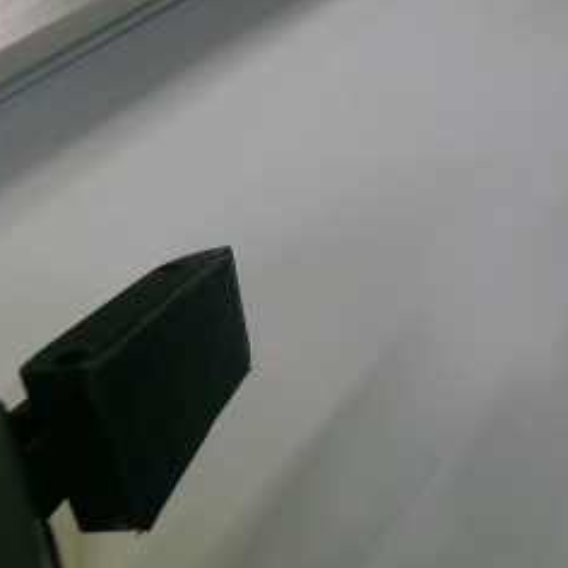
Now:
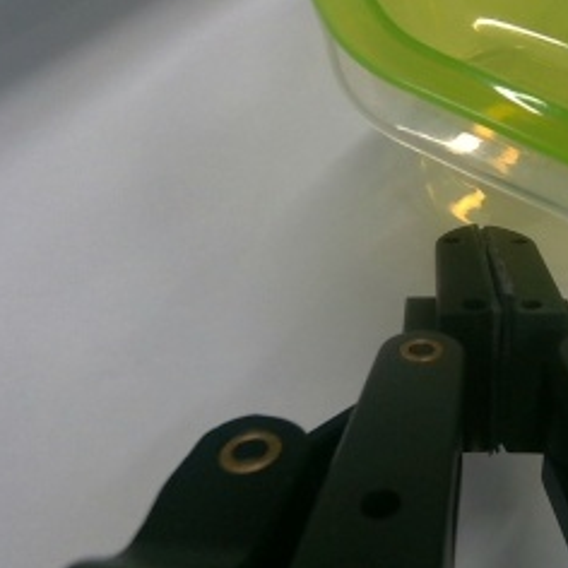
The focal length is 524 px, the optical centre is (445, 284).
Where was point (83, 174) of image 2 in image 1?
[160, 164]
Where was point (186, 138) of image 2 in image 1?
[232, 136]
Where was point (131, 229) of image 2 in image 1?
[193, 196]
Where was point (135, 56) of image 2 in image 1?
[198, 87]
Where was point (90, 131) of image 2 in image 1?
[166, 137]
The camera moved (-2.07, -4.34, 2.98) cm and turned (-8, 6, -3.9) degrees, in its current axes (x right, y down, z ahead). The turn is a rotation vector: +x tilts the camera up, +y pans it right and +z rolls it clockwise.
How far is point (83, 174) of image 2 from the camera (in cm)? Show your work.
Same point in image 1: (160, 164)
Lens distortion: small
Corrected for the turn = (160, 164) rotated by (8, -6, 3.9) degrees = (81, 49)
Parallax in y = 49 - 174 = -125 px
Pixels from centre = 49 - 284 = -235 px
Depth = (focal length · move down - pixels from centre · move ahead) / parallax = (524 · (-4.34) - (-235) · 2.98) / (-125) = (-2274.16 - (-700.3)) / (-125) = -1573.86 / (-125) = 12.6 cm
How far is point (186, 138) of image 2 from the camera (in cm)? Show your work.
Same point in image 1: (232, 136)
Lens distortion: small
Corrected for the turn = (232, 136) rotated by (8, -6, 3.9) degrees = (165, 25)
Parallax in y = 25 - 138 = -113 px
Pixels from centre = 25 - 284 = -259 px
Depth = (focal length · move down - pixels from centre · move ahead) / parallax = (524 · (-4.34) - (-259) · 2.98) / (-113) = (-2274.16 - (-771.82)) / (-113) = -1502.34 / (-113) = 13.3 cm
